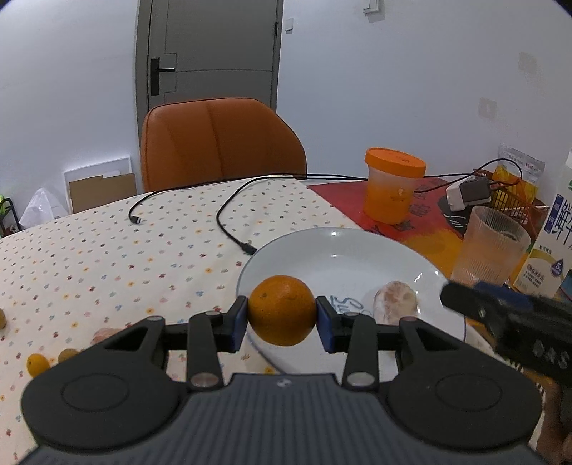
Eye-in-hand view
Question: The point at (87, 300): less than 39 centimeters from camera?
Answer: yes

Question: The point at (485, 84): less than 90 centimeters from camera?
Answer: yes

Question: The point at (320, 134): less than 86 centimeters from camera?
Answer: no

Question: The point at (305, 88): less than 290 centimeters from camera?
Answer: yes

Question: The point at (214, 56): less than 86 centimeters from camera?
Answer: no

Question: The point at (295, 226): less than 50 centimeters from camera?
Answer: yes

